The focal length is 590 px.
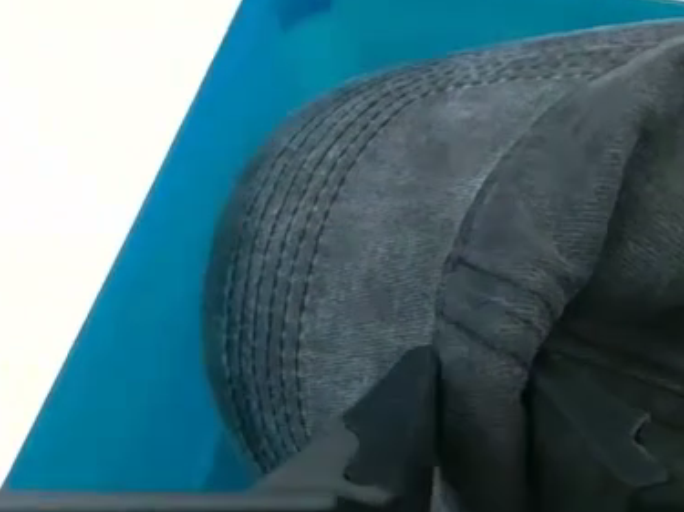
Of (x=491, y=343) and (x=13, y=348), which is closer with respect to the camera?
(x=491, y=343)

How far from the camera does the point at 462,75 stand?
0.389ft

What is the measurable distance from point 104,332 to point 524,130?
97mm

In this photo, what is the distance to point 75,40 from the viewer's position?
0.247 meters

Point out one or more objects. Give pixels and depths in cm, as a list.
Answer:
- grey hat [487,316]: 8.9 cm
- stitched brim [318,250]: 11.8 cm

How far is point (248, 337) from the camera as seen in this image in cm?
12.7

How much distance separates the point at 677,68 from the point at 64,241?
192 millimetres

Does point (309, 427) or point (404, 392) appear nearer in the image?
point (404, 392)

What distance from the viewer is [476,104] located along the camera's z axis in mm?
112

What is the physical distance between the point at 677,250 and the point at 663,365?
0.075 ft

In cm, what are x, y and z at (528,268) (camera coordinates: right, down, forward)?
(2.8, 0.2, 8.7)

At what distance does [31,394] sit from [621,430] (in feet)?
0.582

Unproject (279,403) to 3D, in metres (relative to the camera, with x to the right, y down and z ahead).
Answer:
(-0.012, 0.030, 0.122)

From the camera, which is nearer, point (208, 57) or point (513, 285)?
point (513, 285)

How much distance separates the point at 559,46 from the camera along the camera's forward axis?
0.368 feet

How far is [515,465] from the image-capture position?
8.6 cm

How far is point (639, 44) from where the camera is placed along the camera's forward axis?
0.329 feet

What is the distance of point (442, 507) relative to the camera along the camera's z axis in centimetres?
9.5
